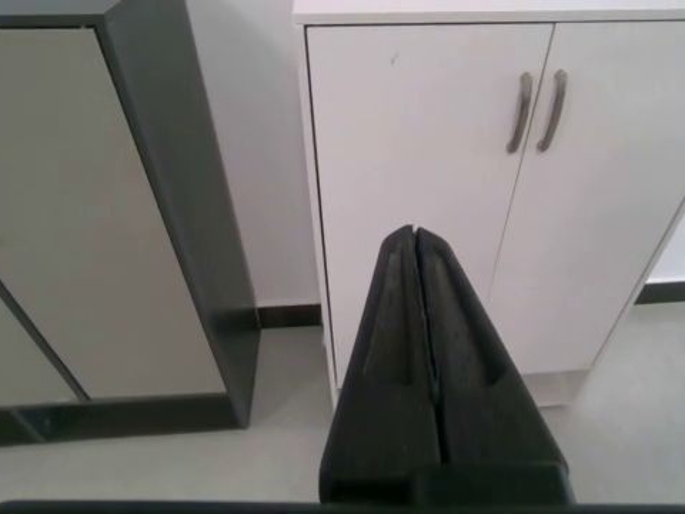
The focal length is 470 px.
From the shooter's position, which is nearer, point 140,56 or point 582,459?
point 140,56

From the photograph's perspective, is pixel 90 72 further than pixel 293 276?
No

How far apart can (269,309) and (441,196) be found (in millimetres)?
646

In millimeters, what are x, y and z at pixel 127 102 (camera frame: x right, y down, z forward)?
(-227, -165, 513)

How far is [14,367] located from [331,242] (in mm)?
577

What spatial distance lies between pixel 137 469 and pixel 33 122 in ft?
2.261

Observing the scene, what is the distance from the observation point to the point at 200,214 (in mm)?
740

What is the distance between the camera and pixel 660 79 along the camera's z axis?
503 millimetres

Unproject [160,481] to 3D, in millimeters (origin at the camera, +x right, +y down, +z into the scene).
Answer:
(-346, 430, 905)

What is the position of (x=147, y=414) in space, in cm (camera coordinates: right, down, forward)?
(-39.0, 31.9, 96.1)

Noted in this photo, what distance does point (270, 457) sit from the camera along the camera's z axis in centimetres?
92.9

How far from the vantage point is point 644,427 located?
938 millimetres

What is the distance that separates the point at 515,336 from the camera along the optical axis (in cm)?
80.3

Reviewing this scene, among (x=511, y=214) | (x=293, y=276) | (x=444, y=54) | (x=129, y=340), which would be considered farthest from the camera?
(x=293, y=276)

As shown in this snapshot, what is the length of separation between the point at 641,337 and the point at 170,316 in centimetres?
106.4

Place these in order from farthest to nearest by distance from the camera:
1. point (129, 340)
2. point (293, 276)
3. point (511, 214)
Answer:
point (293, 276) → point (129, 340) → point (511, 214)

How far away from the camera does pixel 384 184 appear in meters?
0.585

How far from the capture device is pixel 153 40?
0.574 metres

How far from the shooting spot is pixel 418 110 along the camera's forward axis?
522 mm

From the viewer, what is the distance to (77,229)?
61.6 cm

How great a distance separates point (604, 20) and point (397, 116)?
234mm

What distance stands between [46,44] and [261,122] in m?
0.389

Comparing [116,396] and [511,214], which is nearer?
[511,214]
